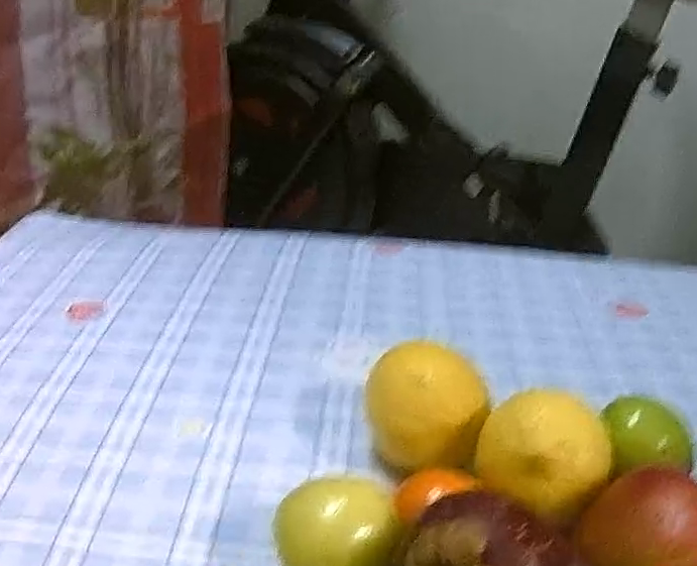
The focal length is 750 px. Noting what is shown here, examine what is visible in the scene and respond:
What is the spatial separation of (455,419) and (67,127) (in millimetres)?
857

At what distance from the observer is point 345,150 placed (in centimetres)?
126.3

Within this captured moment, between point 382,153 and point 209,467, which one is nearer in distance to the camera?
point 209,467

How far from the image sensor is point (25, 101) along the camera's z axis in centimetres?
91.3

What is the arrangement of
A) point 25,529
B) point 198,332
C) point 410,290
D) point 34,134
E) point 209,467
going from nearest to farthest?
point 25,529
point 209,467
point 198,332
point 410,290
point 34,134

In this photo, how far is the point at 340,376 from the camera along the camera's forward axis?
0.394 metres

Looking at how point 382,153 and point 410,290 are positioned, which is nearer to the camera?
point 410,290

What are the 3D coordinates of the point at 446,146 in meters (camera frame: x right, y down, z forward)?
(0.126, -0.182, 0.987)

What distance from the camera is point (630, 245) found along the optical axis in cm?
136.1

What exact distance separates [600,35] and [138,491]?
3.978 feet

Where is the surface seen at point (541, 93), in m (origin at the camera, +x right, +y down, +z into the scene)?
(0.349, -0.362, 1.350)

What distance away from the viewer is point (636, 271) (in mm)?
537

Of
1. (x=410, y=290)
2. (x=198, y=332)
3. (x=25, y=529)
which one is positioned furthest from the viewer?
(x=410, y=290)

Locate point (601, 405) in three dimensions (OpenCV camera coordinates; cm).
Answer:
(13.3, 6.2, 37.7)

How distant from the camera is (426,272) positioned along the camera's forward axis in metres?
0.518

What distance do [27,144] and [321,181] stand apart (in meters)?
0.535

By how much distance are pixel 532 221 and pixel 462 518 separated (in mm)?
993

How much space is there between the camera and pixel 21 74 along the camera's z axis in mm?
894

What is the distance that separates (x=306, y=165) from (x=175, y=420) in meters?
0.991

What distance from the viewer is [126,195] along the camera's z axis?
1.103m

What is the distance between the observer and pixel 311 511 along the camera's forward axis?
24.3 cm

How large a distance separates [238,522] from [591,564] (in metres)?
0.142

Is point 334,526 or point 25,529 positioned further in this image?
point 25,529
